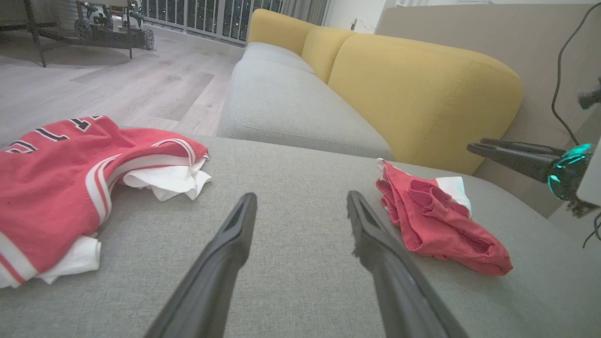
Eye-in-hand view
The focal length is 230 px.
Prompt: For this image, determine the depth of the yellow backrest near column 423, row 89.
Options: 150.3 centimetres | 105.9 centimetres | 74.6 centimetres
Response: 74.6 centimetres

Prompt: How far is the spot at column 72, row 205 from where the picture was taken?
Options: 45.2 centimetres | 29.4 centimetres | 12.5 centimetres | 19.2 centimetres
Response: 19.2 centimetres

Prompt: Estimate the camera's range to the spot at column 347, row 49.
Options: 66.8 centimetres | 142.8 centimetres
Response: 142.8 centimetres

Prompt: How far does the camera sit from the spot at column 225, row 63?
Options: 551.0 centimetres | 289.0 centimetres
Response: 289.0 centimetres

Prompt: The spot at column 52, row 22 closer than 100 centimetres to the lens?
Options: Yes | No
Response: No

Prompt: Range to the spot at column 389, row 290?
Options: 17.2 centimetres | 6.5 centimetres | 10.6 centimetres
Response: 6.5 centimetres

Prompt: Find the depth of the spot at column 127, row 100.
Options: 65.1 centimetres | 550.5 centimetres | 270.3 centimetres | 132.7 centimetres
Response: 132.7 centimetres

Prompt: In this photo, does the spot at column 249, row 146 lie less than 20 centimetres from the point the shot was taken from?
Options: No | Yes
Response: No

